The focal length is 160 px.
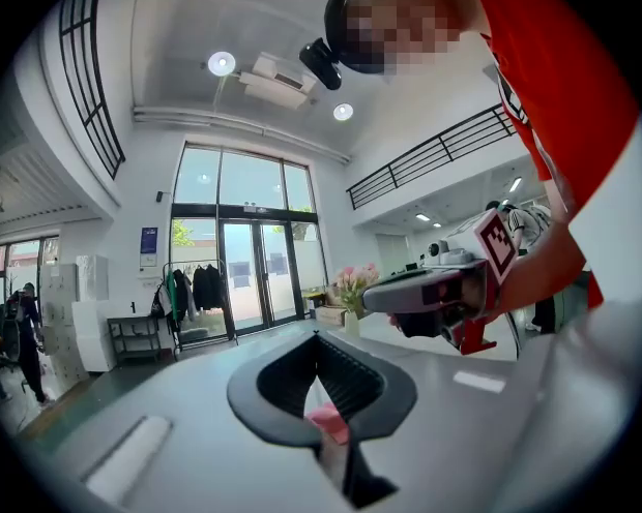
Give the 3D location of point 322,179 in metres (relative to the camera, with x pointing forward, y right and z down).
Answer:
(4.436, 0.056, -2.326)

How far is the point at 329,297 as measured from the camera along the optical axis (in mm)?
3566

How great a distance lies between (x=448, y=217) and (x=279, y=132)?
21.970ft

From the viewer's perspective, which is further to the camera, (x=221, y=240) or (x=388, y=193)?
(x=388, y=193)

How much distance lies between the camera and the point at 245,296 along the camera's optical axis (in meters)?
2.93

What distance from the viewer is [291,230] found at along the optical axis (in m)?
3.81

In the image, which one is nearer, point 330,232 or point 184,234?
point 184,234

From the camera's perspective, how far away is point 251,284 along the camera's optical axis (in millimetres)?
3033

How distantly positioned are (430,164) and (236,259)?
4.91 m

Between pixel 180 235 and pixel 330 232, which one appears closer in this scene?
pixel 180 235

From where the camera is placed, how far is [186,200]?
8.049ft

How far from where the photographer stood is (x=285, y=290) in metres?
3.48

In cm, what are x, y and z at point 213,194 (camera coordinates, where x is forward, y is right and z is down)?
(282.3, -228.5, -132.4)

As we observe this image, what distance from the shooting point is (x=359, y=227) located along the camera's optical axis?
5064 millimetres

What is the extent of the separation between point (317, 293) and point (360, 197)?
3.20 metres

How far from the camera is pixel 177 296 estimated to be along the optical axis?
1802mm

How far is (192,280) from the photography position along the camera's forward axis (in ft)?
7.20

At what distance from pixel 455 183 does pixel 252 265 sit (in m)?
4.74

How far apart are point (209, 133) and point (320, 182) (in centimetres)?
318.1

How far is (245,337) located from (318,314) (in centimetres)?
165.5

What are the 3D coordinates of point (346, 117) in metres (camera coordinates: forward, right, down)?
(3.301, 0.697, -3.670)
